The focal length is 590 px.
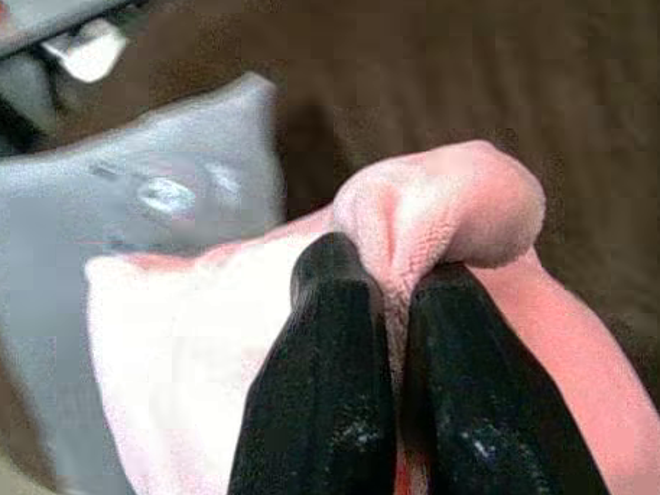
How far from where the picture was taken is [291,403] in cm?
6.3

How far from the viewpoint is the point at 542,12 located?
382 mm

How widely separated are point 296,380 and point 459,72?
398 mm

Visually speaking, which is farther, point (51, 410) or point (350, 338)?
point (51, 410)

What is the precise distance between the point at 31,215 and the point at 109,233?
6.0 centimetres

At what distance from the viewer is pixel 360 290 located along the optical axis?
74 mm

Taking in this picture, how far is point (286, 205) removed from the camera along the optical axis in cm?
51.7

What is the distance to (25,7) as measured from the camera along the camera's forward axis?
820 mm

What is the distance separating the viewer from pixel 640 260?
1.455ft

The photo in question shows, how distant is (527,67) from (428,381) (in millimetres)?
384

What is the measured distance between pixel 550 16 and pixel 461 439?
0.386 m

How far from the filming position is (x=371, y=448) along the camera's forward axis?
0.202ft

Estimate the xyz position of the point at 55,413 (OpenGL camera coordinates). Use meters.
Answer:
(-0.200, -0.121, -0.435)

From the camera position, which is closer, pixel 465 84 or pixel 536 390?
pixel 536 390

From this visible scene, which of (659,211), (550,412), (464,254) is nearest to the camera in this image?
(550,412)

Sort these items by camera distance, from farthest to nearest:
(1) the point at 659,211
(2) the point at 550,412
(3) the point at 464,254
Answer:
1. (1) the point at 659,211
2. (3) the point at 464,254
3. (2) the point at 550,412

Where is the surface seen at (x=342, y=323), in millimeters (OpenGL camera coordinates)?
(2, -9, -70)

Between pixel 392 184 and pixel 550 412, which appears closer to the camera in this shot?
pixel 550 412

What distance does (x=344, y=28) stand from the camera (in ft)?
1.466

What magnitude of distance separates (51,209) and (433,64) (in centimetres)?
29.5

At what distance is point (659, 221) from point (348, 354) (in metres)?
0.420

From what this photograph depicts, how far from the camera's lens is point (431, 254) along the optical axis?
0.081m

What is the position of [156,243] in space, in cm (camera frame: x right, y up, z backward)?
(-12.1, 0.3, -41.2)
